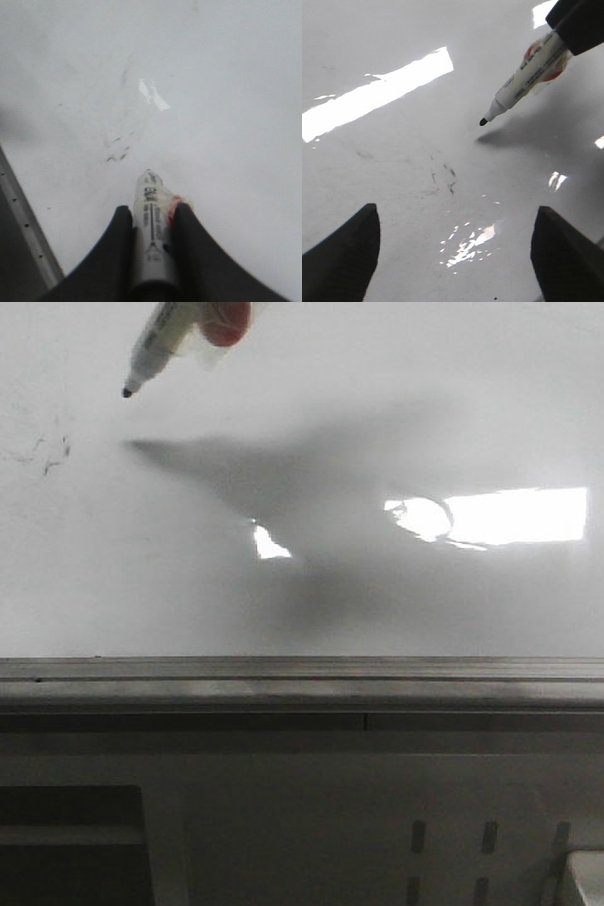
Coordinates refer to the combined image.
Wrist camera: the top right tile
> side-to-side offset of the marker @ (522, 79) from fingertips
right 45 millimeters
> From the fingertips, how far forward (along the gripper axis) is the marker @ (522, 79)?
106 millimeters
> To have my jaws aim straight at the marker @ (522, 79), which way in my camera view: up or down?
up
